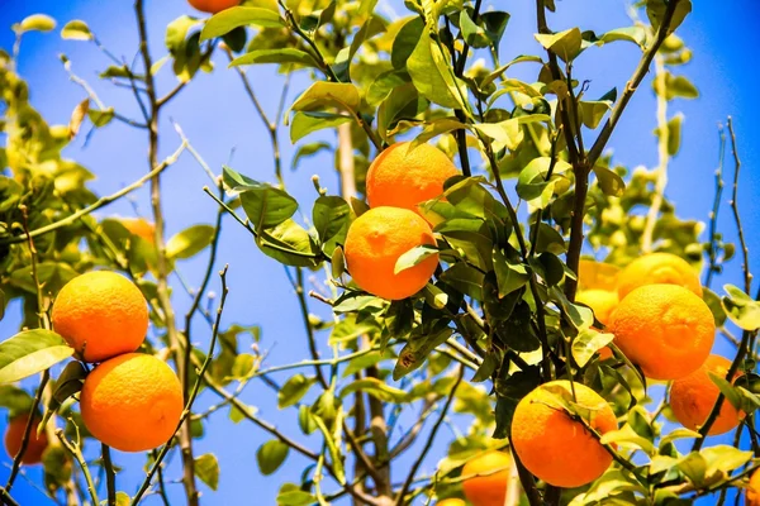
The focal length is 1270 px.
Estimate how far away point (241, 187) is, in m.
0.944
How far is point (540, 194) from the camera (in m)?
0.932
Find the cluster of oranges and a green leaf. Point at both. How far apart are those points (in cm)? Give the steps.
Cluster of oranges: pixel (397, 220), depth ≈ 93.7 cm
Green leaf: pixel (275, 57), depth ≈ 105.7 cm
Gap in the image plane ≈ 17.1 cm
Depth gap = 105.7 - 93.7 = 12.0 cm
Total distance = √(gap in the image plane² + depth gap²) = √(17.1² + 12.0²) = 20.9 cm
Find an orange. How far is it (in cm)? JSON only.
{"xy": [561, 434], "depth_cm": 90.5}
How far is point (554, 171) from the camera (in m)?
0.995
